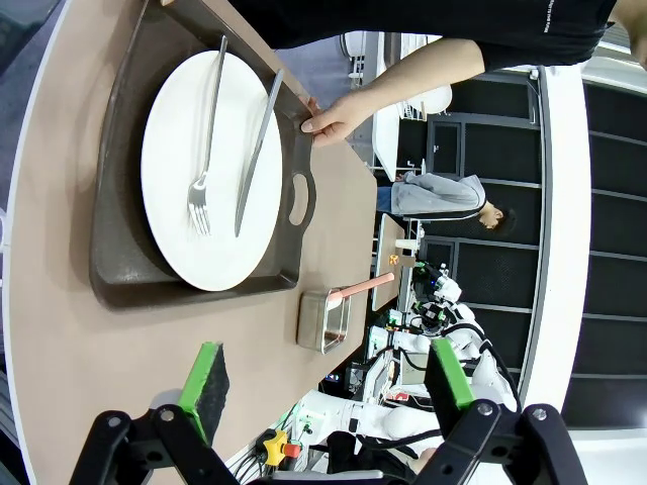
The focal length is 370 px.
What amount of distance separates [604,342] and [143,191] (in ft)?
15.572

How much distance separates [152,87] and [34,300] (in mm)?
207

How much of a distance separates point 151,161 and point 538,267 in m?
4.478

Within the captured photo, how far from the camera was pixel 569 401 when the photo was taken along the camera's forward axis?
3.423 metres

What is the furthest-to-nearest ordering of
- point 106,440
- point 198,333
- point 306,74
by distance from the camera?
point 306,74 > point 198,333 > point 106,440

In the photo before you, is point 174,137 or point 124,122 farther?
point 174,137

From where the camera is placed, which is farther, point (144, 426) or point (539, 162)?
point (539, 162)

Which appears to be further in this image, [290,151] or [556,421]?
[290,151]

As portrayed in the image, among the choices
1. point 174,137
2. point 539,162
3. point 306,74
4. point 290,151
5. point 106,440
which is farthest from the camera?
point 539,162

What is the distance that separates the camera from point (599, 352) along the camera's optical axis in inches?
131.02

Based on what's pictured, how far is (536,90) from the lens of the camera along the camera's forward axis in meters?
3.933

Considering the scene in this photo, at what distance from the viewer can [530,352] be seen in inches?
145.68

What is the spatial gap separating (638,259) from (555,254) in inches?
46.14

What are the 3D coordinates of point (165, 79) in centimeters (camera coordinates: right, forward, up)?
(-14.8, 29.9, 15.9)

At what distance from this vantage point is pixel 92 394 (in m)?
0.247

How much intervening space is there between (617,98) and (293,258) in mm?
5029

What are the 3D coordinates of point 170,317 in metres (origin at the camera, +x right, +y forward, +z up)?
(-0.153, 0.345, -0.070)

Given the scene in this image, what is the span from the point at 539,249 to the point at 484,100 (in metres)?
2.028

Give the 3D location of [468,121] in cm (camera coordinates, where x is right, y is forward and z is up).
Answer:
(186.9, 426.1, 161.5)

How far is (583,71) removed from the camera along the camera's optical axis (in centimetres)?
335.2

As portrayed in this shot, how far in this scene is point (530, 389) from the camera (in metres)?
3.604

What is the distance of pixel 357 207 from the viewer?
1029 millimetres

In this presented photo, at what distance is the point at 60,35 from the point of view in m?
0.183
